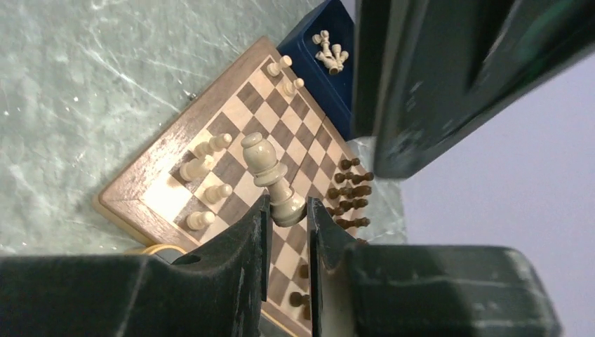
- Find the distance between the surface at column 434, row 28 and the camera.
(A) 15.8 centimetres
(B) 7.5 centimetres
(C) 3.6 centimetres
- (B) 7.5 centimetres
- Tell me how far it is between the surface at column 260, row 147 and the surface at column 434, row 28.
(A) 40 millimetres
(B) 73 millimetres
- (B) 73 millimetres
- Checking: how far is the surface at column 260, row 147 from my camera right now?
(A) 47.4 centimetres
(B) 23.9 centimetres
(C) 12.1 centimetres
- (C) 12.1 centimetres
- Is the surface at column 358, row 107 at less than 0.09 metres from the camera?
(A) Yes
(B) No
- (B) No
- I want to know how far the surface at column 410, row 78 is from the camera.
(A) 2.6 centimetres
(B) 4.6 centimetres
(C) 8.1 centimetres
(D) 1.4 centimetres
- (C) 8.1 centimetres
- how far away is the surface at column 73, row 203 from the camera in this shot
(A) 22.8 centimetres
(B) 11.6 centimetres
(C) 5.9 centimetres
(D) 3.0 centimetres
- (A) 22.8 centimetres
